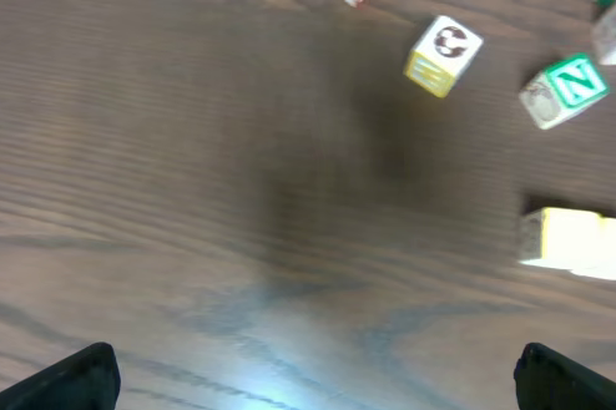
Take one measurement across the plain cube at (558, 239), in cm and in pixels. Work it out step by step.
Physical size ≈ 3.2 cm
Opposite edges: (556, 267), (562, 208)
Size in pixels = √((562 − 556)² + (267 − 208)²) = 59 px
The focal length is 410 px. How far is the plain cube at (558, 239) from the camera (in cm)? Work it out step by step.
Distance = focal length × physical size / size in pixels = 410 × 3.2 / 59 = 22.2 cm
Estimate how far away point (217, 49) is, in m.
0.279
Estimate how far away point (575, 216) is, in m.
0.222
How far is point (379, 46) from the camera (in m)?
0.276
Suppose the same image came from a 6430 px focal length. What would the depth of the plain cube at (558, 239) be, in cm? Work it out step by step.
Distance = focal length × physical size / size in pixels = 6430 × 3.2 / 59 = 348.7 cm
